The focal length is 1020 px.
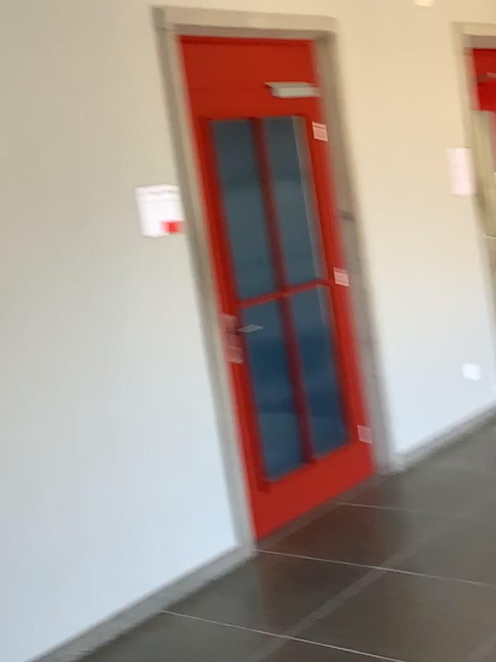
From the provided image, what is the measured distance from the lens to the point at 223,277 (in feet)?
15.2

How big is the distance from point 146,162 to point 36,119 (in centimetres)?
61

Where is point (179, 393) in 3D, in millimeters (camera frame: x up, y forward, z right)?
(-265, 4380, -290)

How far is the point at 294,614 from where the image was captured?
3958 millimetres

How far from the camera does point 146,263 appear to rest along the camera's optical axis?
14.0 feet

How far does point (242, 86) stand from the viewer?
15.8 feet

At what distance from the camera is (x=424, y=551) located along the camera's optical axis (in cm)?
440

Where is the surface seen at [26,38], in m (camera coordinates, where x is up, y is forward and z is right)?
(1.10, 3.79, -0.83)

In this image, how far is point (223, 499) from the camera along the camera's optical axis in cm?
459

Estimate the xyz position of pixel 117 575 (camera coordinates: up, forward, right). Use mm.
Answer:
(-960, 4058, -512)

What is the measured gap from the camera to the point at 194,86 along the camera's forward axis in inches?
178

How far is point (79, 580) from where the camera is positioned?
3.90m

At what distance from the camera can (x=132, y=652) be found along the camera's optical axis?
381cm
